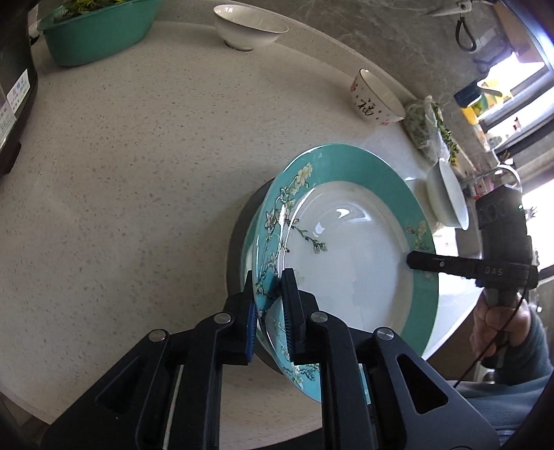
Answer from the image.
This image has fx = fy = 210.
If I'm looking through this camera, how far away is the speckled countertop @ (x=121, y=180)?
1) 0.126 m
2) 0.041 m
3) 0.023 m
4) 0.072 m

1

hey which is further back, the surface at (x=92, y=221) or the surface at (x=370, y=156)
1) the surface at (x=92, y=221)
2) the surface at (x=370, y=156)

2

Estimate the camera's range to the surface at (x=200, y=213).
1) 0.030 m
2) 0.148 m
3) 0.087 m
4) 0.051 m

2

I'd like the distance from the camera to the teal-rimmed plate @ (x=350, y=262).
1) 0.173 m
2) 0.117 m
3) 0.255 m
4) 0.079 m

1

Work out how far the speckled countertop @ (x=121, y=180) is from the teal-rimmed plate @ (x=350, y=262).
1) 0.364 m
2) 0.194 m

2

From the camera, how far is the surface at (x=225, y=207)?
1) 0.157 m
2) 0.244 m

1

Measure the surface at (x=225, y=207) to the surface at (x=370, y=156), straight line.
1) 0.133 m
2) 0.029 m
3) 0.062 m

1

